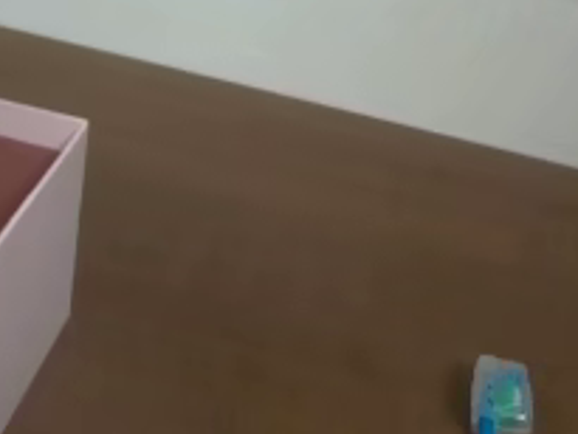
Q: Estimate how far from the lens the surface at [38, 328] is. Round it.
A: It's roughly 34 cm from the lens.
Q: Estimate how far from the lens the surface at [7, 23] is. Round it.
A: It's roughly 65 cm from the lens.
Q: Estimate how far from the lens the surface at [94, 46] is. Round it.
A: It's roughly 65 cm from the lens.
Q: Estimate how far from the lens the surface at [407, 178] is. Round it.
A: It's roughly 57 cm from the lens.
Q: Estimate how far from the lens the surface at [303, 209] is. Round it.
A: It's roughly 51 cm from the lens.
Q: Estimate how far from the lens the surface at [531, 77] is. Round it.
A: It's roughly 61 cm from the lens.
